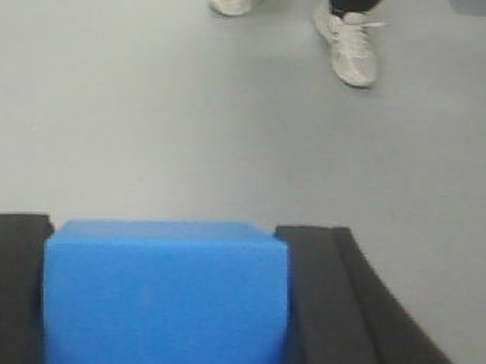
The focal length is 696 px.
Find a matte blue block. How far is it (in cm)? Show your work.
Pixel: (164, 354)
Edge pixels: (46, 354), (281, 356)
Size in pixels = sqrt((281 - 46)**2 + (356 - 354)**2) = 235 px
Actual size ~ 3.4 cm
Distance from the camera = focal length * actual size / size in pixels = 696 * 3.4 / 235 = 10.1 cm
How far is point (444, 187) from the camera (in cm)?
139.7
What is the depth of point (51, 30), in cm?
164.8
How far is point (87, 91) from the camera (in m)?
1.51
